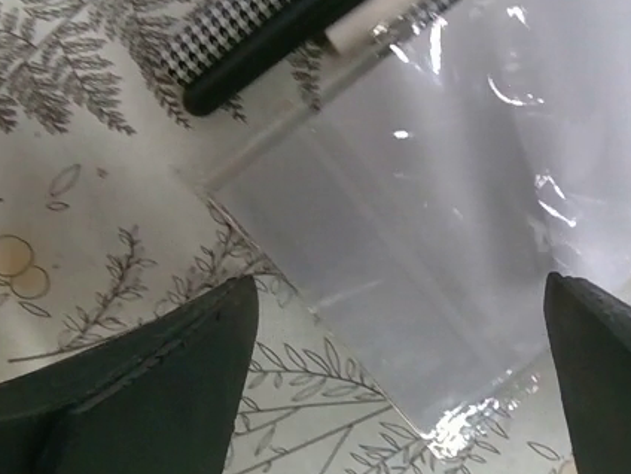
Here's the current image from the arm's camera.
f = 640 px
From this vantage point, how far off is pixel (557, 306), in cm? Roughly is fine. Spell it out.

Fourteen centimetres

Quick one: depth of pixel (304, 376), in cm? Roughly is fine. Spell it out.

Sixteen centimetres

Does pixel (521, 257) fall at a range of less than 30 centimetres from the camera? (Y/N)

Y

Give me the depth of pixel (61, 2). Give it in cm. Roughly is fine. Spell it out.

Fifteen centimetres

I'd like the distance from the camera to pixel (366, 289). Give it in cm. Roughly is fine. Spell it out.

Sixteen centimetres

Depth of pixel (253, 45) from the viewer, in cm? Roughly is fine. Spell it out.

Fourteen centimetres

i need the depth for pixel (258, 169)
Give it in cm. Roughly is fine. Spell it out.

Fifteen centimetres

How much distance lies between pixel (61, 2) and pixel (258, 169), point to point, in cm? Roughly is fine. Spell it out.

Six centimetres

